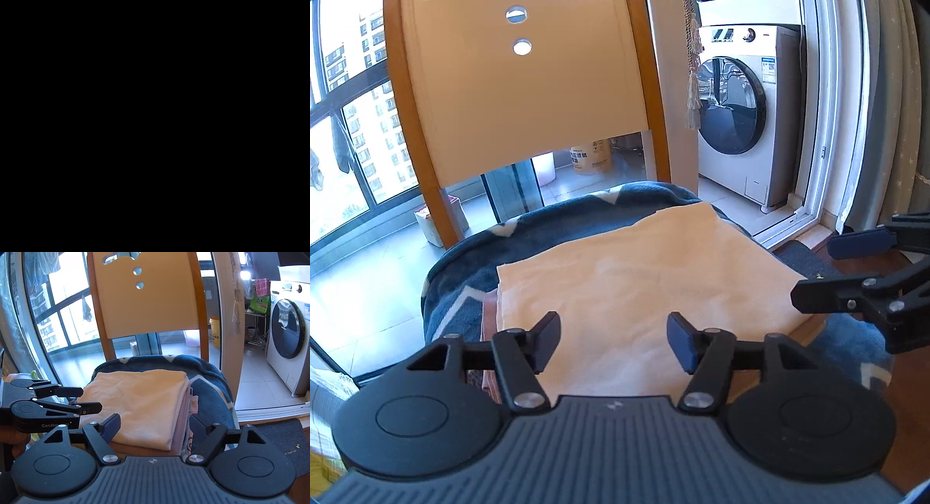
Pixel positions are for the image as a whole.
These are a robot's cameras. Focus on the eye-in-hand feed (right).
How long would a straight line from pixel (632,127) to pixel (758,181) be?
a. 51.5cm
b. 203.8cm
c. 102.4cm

c. 102.4cm

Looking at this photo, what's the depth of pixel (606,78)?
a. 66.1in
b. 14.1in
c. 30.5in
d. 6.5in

b. 14.1in

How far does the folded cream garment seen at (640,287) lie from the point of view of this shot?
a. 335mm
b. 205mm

b. 205mm

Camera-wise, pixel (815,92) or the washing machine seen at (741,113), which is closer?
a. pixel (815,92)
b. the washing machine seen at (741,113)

a. pixel (815,92)

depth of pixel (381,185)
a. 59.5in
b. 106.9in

a. 59.5in

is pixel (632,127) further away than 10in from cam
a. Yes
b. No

a. Yes

